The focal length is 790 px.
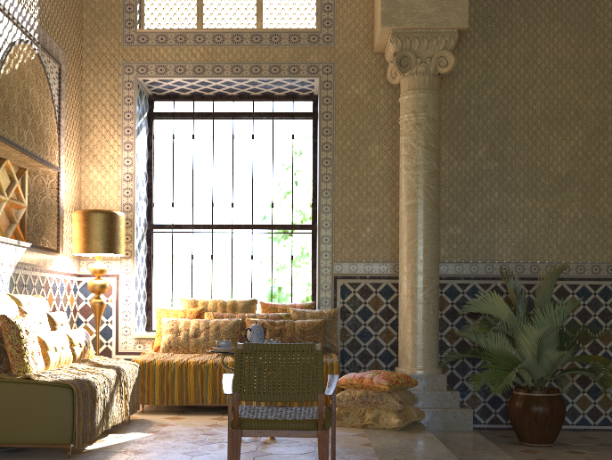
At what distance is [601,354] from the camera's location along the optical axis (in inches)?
469

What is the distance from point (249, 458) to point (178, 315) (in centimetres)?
441

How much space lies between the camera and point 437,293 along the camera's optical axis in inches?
442

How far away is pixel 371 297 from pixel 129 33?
217 inches

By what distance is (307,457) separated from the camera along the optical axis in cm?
749

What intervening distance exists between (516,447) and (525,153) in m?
4.48

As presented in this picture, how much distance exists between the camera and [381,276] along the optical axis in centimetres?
1203

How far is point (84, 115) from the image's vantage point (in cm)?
1227

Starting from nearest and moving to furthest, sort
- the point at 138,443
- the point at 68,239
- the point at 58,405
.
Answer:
the point at 58,405 < the point at 138,443 < the point at 68,239

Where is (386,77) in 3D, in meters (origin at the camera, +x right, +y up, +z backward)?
(1.22, 2.32, -12.33)

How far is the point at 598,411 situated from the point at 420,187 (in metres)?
4.38

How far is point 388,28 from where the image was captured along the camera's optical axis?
37.0 feet

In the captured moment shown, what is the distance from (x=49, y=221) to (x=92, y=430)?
4058mm

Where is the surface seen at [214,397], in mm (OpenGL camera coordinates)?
(-1244, -2264, -10524)

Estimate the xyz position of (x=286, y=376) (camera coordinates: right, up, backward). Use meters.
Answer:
(-0.14, -1.04, -5.53)

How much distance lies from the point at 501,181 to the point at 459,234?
1029 millimetres

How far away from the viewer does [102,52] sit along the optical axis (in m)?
12.4

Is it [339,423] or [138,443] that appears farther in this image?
[339,423]

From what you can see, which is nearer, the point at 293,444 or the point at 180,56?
the point at 293,444

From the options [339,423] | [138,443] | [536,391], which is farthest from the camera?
[536,391]

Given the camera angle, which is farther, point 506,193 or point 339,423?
point 506,193

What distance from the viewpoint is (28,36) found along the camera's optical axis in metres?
9.98

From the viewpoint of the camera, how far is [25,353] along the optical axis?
7.52m
